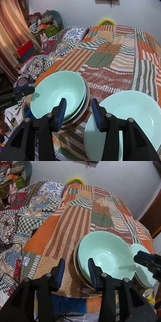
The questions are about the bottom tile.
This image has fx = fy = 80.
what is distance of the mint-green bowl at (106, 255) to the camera 195 mm.
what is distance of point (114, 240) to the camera 191 mm.
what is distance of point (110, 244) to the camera 194 mm.
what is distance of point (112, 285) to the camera 60 mm.
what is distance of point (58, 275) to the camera 78 mm.
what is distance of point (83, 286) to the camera 157 mm.
